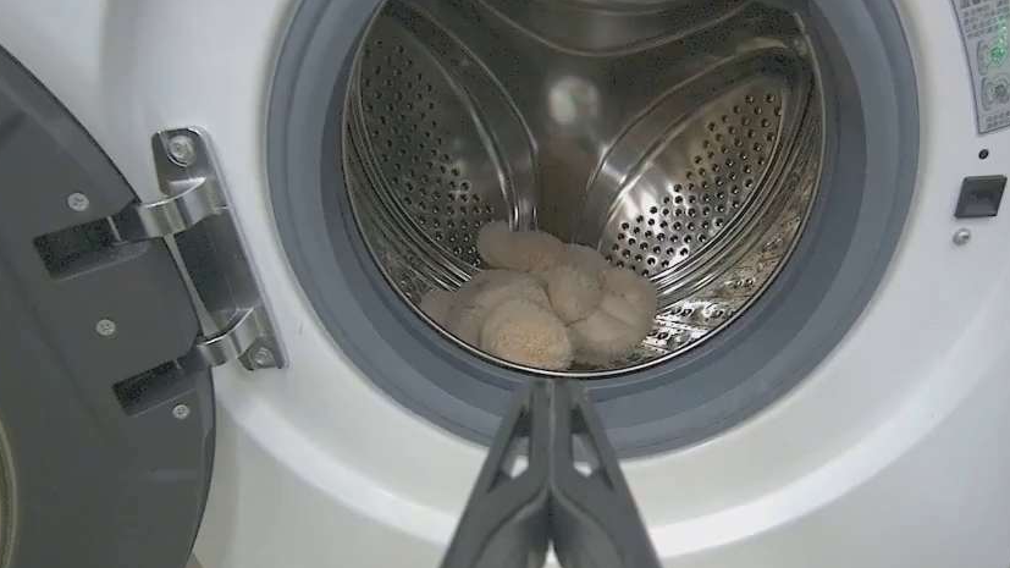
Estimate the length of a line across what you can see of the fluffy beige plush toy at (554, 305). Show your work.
Physical span ≈ 18.0 cm
Edge pixels: (471, 278), (644, 336)
Span in pixels = √((644 − 471)² + (336 − 278)²) = 182 px
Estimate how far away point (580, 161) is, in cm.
68.2
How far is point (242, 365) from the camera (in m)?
0.369
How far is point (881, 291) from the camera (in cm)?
34.3
